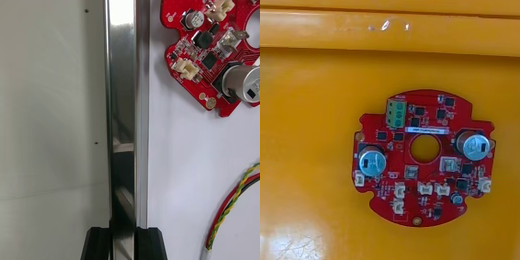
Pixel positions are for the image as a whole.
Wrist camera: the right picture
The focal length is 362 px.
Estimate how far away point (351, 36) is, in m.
0.150
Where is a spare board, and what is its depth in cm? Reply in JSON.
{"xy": [423, 156], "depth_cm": 23.5}
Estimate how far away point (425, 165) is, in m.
0.233
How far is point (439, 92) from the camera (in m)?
0.223
